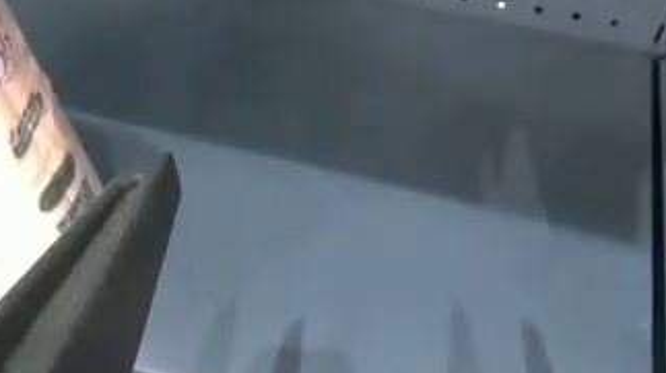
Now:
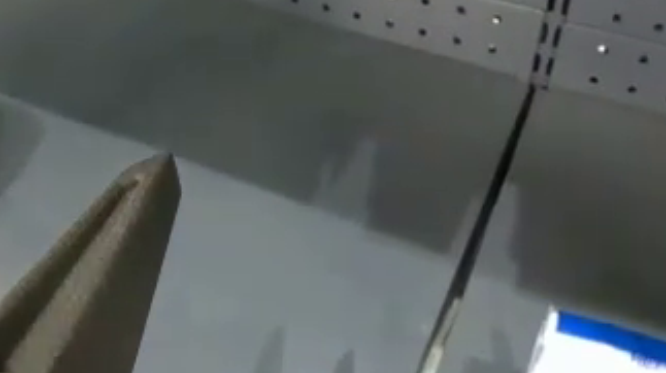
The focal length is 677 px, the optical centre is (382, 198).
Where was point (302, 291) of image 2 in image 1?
[505, 301]
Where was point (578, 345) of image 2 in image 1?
out of view
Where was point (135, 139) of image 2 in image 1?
[270, 152]
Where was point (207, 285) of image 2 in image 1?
[402, 306]
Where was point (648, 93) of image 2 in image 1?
out of view
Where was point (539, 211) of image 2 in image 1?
out of view
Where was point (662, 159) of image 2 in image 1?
out of view
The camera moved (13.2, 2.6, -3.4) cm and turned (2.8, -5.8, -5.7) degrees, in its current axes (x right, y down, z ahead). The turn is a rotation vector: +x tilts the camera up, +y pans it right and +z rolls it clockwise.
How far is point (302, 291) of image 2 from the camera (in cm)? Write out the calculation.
In image 1: (505, 301)
Lens distortion: small
With the camera's turn undone = (505, 301) rotated by (-2.8, 5.8, 5.7) degrees = (566, 354)
Shift in x = 566 - 302 = 264 px
Pixels from centre = 566 - 382 = 184 px
Depth = (focal length * move right - pixels from centre * move ahead) / shift = (677 * 13.2 - 184 * (-3.4)) / 264 = (8936.4 - (-625.6)) / 264 = 9562 / 264 = 36.2 cm
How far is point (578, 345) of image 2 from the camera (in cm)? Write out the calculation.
In image 1: out of view, so can't triangulate
Depth by eye: about 17.6 cm
